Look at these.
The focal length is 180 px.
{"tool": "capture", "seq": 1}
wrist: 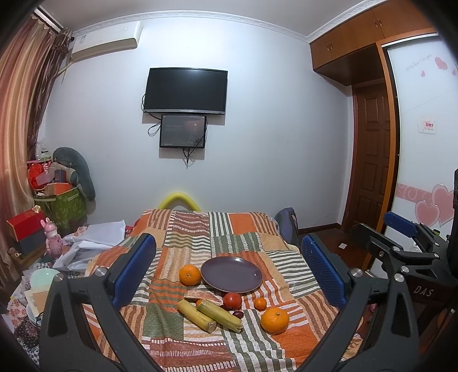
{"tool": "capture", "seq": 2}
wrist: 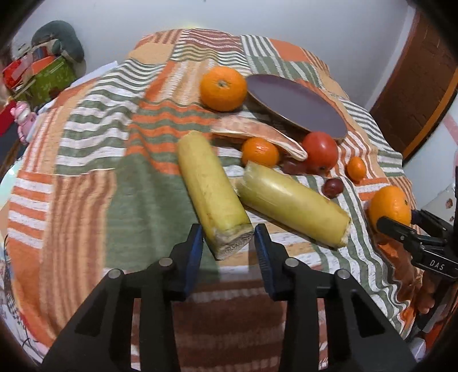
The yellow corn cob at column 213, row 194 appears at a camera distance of 12 centimeters.
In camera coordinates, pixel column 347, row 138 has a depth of 25 centimeters.
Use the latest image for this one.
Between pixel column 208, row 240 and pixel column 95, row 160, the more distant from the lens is pixel column 95, row 160.
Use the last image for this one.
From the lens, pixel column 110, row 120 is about 17 centimeters away.
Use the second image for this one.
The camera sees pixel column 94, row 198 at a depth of 13 centimeters.
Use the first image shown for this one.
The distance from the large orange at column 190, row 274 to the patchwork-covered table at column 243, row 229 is 40 centimeters.
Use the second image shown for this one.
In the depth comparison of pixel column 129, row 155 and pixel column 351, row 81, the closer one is pixel column 129, row 155.
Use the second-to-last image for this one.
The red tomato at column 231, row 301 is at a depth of 36 centimeters.
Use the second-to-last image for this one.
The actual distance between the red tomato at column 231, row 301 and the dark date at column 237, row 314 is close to 4 centimeters.
